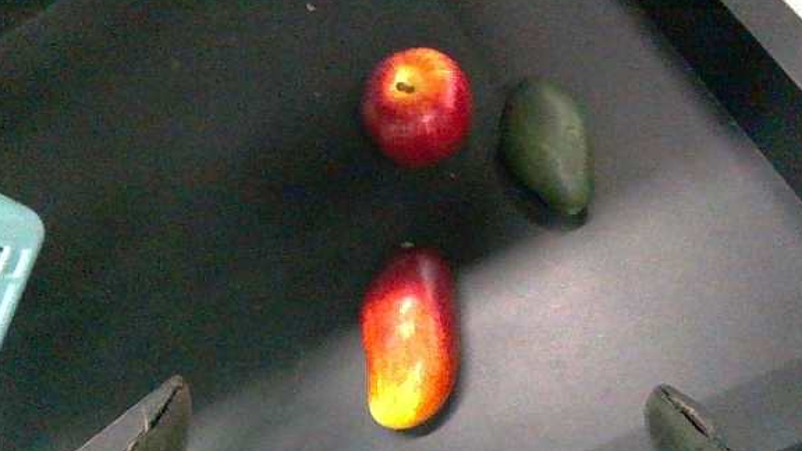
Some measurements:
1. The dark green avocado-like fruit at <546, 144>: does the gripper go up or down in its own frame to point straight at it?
Down
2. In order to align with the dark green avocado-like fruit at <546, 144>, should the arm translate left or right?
Right
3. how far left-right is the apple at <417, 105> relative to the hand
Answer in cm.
Right 2.1 centimeters
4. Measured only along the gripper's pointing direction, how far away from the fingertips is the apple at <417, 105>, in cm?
30.5 centimeters
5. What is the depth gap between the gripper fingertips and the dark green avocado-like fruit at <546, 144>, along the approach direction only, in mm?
281 millimeters
